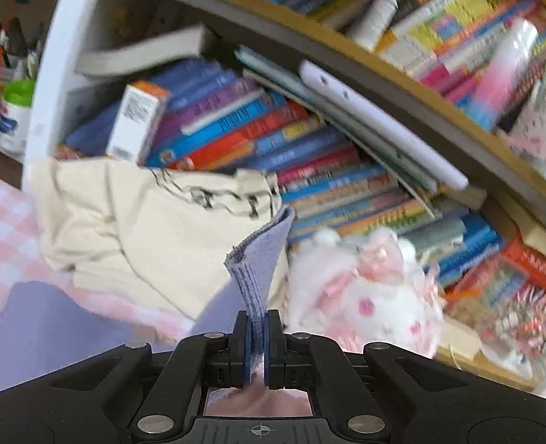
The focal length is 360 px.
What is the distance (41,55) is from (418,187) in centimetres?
62.3

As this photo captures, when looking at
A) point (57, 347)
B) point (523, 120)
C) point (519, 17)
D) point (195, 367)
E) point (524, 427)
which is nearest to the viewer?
point (524, 427)

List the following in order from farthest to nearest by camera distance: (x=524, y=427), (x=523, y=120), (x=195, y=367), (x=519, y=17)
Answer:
(x=523, y=120), (x=519, y=17), (x=195, y=367), (x=524, y=427)

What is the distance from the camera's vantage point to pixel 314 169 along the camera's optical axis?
0.440m

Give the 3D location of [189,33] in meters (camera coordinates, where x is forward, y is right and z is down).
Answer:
(0.355, -0.091, -0.211)

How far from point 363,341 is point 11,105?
0.563 m

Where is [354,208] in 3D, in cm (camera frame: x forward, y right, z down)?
(46.8, 10.8, -1.8)

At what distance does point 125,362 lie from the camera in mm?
80

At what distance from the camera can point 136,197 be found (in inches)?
14.71

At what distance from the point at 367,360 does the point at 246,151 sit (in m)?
0.378

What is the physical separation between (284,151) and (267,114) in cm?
5.1

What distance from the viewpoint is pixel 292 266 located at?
1.343 feet

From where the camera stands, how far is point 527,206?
491 millimetres

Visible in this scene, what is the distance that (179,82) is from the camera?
0.417 meters

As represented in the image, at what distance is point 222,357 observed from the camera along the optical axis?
9.7 cm

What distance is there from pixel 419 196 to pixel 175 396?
15.83 inches

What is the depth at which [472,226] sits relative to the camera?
0.488 metres

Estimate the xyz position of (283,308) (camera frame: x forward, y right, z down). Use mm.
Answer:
(393, 12, 97)

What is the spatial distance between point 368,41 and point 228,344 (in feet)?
1.167

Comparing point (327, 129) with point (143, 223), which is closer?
point (143, 223)

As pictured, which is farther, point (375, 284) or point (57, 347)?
point (375, 284)

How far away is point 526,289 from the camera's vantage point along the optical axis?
475 millimetres
